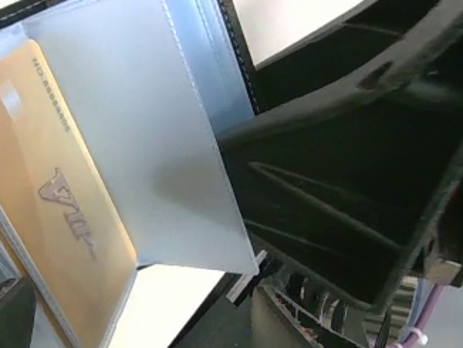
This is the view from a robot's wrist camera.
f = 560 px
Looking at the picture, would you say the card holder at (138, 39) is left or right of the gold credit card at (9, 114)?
Right.
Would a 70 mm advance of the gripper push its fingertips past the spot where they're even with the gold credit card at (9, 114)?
Yes.
